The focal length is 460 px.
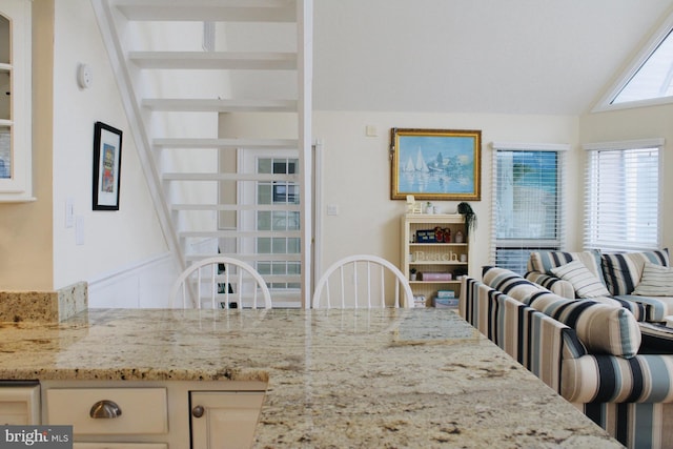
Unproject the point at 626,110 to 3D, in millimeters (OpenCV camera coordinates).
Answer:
(3150, -1235, 4969)

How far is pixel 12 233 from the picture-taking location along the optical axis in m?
1.62

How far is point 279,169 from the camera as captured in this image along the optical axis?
5.26 metres

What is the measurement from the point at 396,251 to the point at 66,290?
389 cm

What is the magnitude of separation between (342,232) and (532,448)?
435 cm

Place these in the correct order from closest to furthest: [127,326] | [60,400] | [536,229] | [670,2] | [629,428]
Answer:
[60,400]
[127,326]
[629,428]
[670,2]
[536,229]

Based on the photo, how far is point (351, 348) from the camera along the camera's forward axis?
1328 mm

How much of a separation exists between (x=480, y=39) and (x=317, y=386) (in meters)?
4.27

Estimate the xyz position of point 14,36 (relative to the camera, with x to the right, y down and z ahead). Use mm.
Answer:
(-1056, -617, 1497)

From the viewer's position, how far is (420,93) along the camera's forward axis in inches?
194

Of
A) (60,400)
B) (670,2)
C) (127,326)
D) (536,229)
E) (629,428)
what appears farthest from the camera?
(536,229)

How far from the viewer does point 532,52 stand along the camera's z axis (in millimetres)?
4566

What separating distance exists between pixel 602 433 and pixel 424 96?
453cm

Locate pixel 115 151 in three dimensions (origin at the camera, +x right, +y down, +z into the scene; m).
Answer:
(-0.99, -0.33, 2.05)

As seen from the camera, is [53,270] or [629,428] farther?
[629,428]

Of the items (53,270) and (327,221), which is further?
(327,221)

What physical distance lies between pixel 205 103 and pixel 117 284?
0.98 metres

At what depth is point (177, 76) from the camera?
10.0ft

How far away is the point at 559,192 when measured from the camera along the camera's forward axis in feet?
17.6

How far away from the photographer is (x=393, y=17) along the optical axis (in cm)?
422

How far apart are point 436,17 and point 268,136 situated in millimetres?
2117

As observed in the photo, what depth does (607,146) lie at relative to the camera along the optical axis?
16.6 feet

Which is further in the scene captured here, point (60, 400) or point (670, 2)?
point (670, 2)
